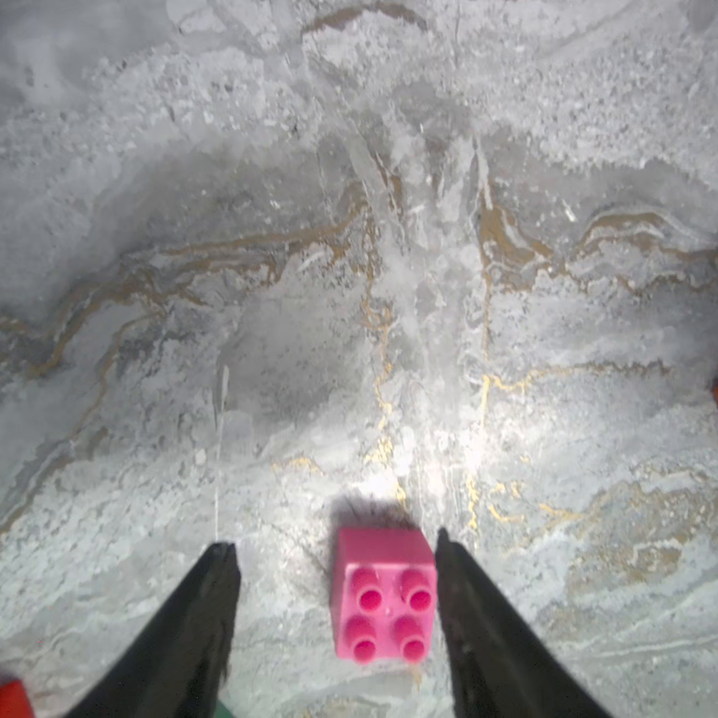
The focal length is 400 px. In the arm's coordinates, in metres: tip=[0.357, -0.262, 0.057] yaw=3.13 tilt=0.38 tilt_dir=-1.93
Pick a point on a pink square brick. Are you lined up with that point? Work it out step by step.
Pink square brick: pixel (385, 584)
Where the gripper would land: (321, 479)
Offset right in the picture ≈ 0.018 m
Offset up in the picture ≈ -0.025 m
Picture right, in the arm's axes = (cos(yaw), sin(yaw)) = (cos(3.13), sin(3.13)) = (-1.000, 0.012)
Picture up, in the arm's axes = (-sin(yaw), cos(yaw)) = (-0.012, -1.000)
Move = offset right · picture right + offset up · picture up = 0.018 · (-1.000, 0.012) + (-0.025) · (-0.012, -1.000) = (-0.018, 0.025) m
Goal = tip + move = (0.357, -0.262) + (-0.018, 0.025) = (0.339, -0.237) m
Distance to move = √((-0.018)² + 0.025²) = 0.031 m
Lined up (within 0.02 m)? 0.031 ≥ 0.02, so no
